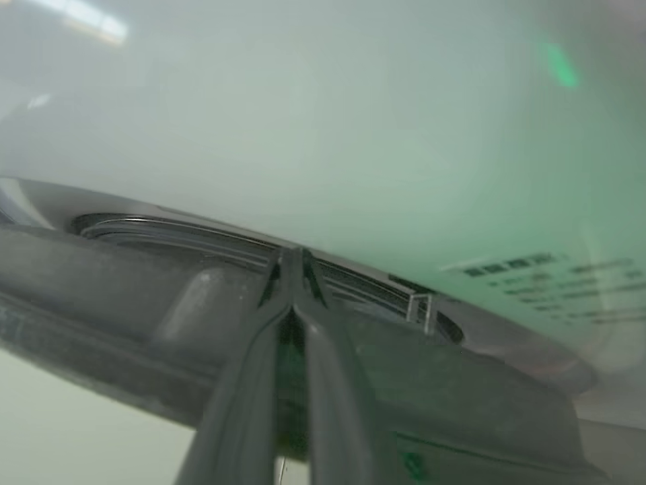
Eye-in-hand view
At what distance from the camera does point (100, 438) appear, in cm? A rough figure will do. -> 43
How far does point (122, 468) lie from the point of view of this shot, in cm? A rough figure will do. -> 45
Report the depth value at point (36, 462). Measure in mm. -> 406
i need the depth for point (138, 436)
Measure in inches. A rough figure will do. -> 18
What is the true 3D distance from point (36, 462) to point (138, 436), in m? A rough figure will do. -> 0.14
